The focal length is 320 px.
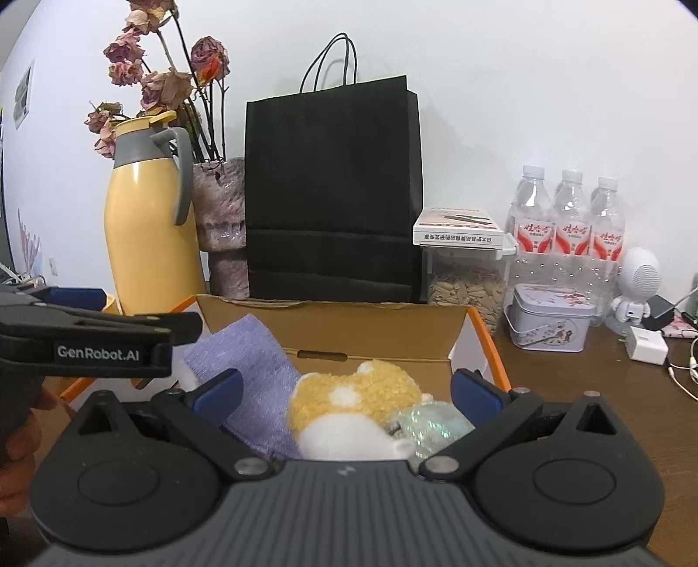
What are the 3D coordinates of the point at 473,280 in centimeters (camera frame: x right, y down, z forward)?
(15.5, -1.4, 38.1)

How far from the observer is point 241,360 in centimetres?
26.6

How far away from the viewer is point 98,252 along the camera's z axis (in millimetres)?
856

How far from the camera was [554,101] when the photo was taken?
353 mm

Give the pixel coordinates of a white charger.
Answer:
[645,344]

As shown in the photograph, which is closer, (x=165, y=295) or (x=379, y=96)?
(x=379, y=96)

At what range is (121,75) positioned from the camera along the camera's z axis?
36.9 cm

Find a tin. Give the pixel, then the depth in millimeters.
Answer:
(549, 322), 343 millimeters

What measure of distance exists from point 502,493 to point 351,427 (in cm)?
15.3

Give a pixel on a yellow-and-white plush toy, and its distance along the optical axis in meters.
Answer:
(349, 401), 0.207 meters

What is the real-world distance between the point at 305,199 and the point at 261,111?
15.5 cm

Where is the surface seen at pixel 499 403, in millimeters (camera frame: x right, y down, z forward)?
(48, 35, 91)

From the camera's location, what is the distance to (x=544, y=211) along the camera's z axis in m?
0.389

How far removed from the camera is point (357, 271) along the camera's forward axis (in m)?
0.435

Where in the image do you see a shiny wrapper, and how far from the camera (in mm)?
(431, 421), 195 mm

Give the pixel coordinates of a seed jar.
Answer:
(467, 287)

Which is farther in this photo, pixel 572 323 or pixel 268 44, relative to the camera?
pixel 268 44

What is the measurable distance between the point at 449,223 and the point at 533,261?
171 millimetres

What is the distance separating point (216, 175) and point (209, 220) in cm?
7.3

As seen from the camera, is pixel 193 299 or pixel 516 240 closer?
pixel 193 299

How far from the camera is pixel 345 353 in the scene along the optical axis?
1.211ft

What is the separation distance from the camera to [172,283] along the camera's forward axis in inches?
15.32
